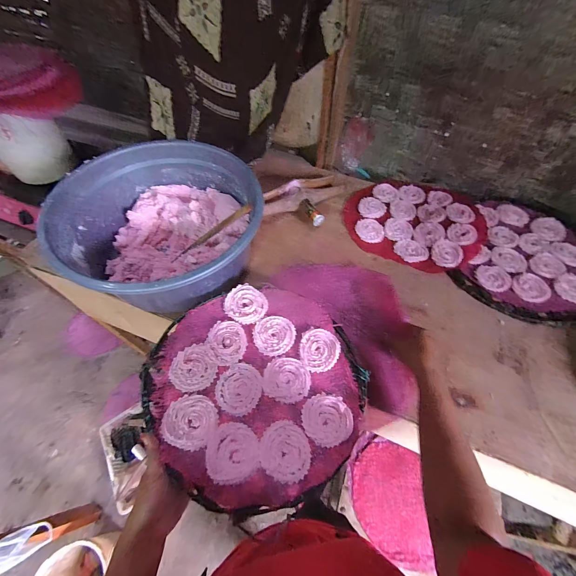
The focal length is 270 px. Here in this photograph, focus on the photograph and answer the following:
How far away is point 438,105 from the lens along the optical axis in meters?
0.792

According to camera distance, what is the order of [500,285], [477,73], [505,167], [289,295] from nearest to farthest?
[289,295], [500,285], [477,73], [505,167]

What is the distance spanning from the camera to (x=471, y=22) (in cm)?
63.9

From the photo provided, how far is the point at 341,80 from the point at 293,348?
0.771 meters

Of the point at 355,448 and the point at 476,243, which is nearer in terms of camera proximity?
the point at 476,243

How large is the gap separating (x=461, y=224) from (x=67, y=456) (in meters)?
1.896

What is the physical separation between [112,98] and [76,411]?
1489 millimetres

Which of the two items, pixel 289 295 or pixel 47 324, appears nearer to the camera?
pixel 289 295

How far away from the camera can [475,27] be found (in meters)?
0.644

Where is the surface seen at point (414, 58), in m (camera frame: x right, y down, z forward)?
(0.342, -0.620, 0.729)

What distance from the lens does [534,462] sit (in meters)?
0.449

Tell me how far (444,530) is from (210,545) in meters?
1.113

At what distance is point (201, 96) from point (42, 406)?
172.2 cm

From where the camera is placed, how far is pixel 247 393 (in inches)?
17.11

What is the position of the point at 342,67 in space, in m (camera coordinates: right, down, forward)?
(0.150, -0.603, 0.739)

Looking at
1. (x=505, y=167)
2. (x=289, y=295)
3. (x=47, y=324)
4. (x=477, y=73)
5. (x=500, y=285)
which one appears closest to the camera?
(x=289, y=295)

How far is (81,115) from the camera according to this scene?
1.005 m

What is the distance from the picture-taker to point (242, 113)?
0.783 m

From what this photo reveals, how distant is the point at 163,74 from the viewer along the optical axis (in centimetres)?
74.6

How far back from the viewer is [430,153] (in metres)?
0.880

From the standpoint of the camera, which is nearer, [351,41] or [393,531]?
[351,41]

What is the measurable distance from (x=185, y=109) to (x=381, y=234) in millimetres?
672

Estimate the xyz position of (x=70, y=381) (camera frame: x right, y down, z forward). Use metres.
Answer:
(-1.209, 0.522, 1.505)
